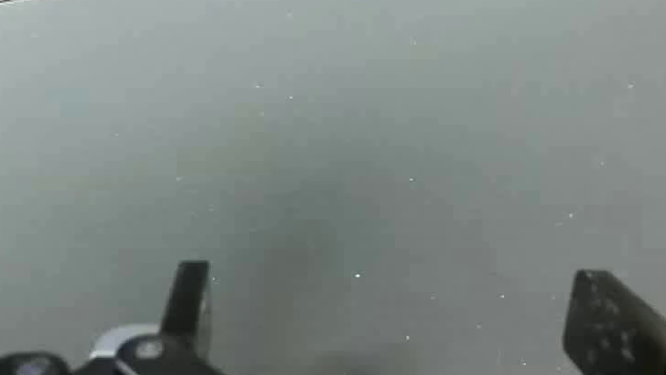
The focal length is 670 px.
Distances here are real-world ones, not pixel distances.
The distance from point <183, 341> to point <630, 354> is 8.8 cm.
The distance between the lens and point <370, 255> is 45.5 cm.
The distance between the lens and point <633, 92> is 44.1 cm.
Of point <183, 341> and point <427, 34>, the camera is closer to point <183, 341>.
Point <370, 255> and point <633, 92> are 19.3 cm apart.
The camera is separated from point <662, 188> by 46.1 cm.
Of point <365, 234> and point <630, 354>, nearest the camera position is point <630, 354>.
